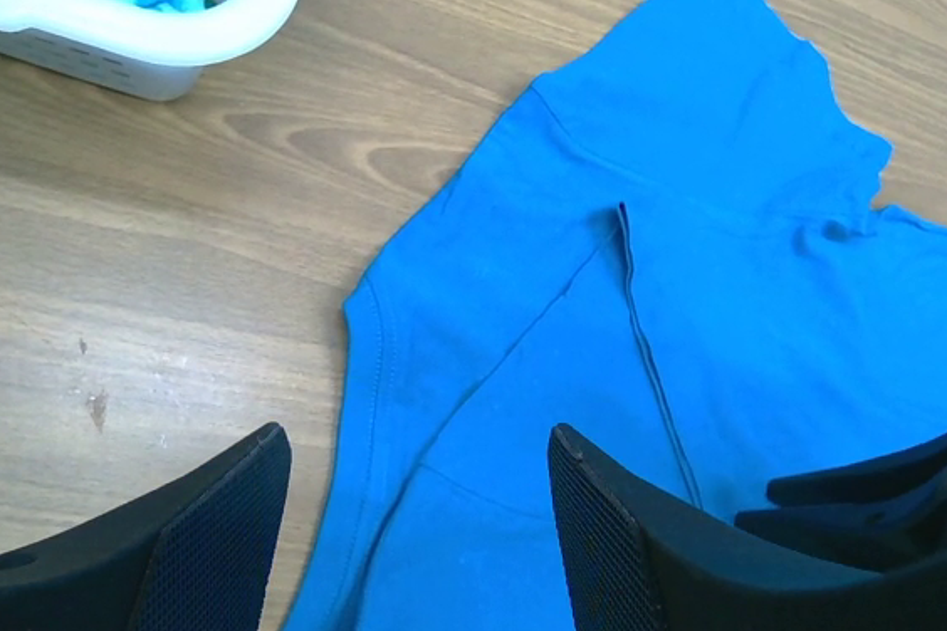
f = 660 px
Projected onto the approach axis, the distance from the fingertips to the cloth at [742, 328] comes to 6 inches.
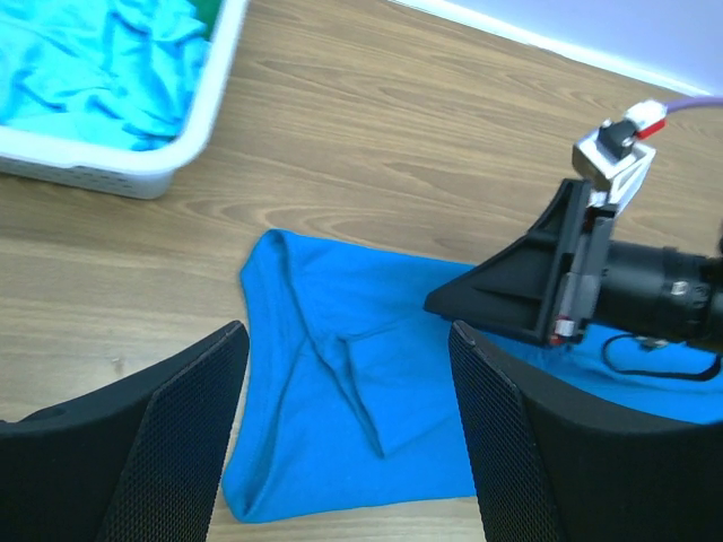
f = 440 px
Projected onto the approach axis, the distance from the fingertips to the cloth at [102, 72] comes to 9 inches.
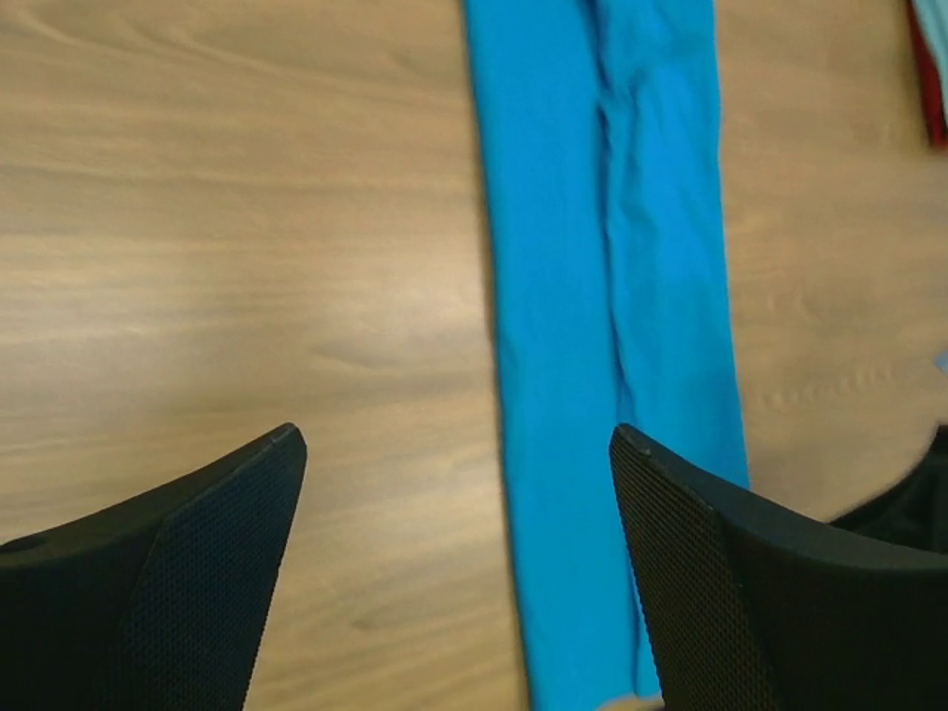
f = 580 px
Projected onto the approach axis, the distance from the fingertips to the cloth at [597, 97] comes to 11 inches.
